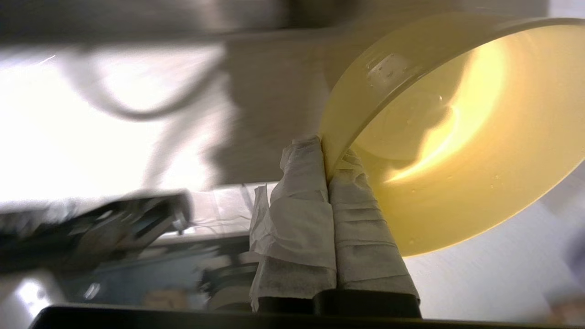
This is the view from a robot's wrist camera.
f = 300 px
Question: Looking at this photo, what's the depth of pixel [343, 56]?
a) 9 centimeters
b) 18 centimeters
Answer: b)

